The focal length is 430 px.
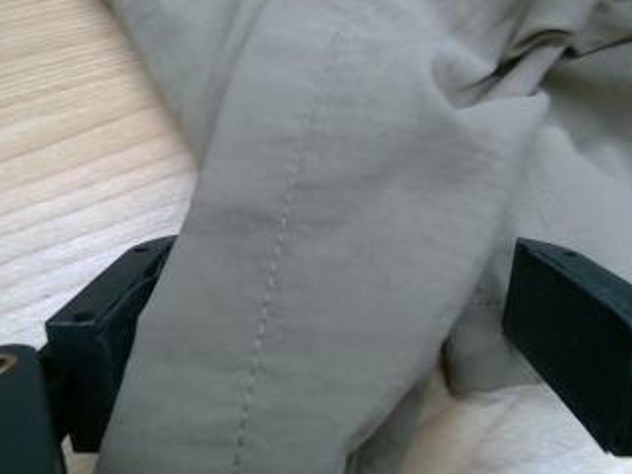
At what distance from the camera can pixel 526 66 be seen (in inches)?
5.20

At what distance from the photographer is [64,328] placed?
0.061m

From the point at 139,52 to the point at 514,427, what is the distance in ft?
0.482

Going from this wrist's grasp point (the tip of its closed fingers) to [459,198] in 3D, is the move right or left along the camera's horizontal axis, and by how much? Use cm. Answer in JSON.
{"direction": "right", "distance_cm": 1.9}

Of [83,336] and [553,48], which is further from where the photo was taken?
[553,48]

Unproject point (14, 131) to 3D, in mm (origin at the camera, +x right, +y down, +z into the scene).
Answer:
(-86, -30, 120)

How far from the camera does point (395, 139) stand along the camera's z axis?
0.081 metres

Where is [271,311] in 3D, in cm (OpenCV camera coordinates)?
(-0.7, 1.2, 7.0)

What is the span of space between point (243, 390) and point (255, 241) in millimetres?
24

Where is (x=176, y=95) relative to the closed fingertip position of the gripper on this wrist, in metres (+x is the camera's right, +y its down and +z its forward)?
(-0.046, -0.047, 0.004)

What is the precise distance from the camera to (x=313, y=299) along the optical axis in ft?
0.234

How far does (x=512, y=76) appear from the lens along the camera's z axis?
0.131 m

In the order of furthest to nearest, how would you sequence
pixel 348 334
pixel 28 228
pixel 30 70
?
pixel 30 70 > pixel 28 228 > pixel 348 334

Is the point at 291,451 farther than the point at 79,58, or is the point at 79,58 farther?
the point at 79,58

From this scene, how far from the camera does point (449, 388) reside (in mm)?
99

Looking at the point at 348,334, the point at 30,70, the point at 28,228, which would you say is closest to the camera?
the point at 348,334

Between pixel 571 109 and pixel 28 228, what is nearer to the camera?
pixel 28 228

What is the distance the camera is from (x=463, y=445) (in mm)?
98

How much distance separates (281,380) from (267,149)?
0.040m

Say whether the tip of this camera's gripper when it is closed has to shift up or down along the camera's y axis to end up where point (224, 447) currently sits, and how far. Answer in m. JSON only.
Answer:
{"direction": "down", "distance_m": 0.023}

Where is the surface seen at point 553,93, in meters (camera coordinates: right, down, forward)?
(0.077, -0.046, 0.139)

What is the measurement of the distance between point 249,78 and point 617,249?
0.097 m

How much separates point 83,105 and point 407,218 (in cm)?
10.6

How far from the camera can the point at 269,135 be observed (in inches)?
3.14

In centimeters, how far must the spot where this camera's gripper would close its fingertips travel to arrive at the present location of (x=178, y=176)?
5.2

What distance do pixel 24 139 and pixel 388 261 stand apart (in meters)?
0.110

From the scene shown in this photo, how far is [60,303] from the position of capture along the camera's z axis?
10.1 cm
